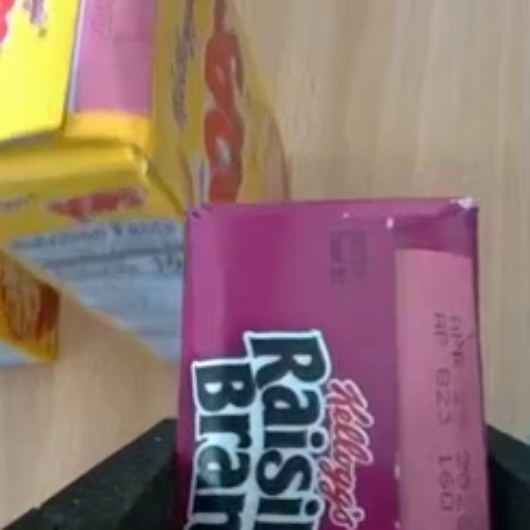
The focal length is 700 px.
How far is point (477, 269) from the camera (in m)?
0.09
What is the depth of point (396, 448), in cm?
8.4
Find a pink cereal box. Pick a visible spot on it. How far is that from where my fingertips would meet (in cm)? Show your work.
Where the fingertips would meet: pixel (324, 449), depth ~ 11.0 cm
Pink cereal box: pixel (332, 364), depth ~ 8.7 cm
Forward = object depth - fingertip depth = 8.7 - 11.0 = -2.3 cm
Right of the fingertips ~ -0.1 cm
Down from the fingertips ~ -1.4 cm
Distance = sqrt(forward**2 + right**2 + down**2) = sqrt((-2.3)**2 + (-0.1)**2 + (-1.4)**2) = 2.7 cm
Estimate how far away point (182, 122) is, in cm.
13.1
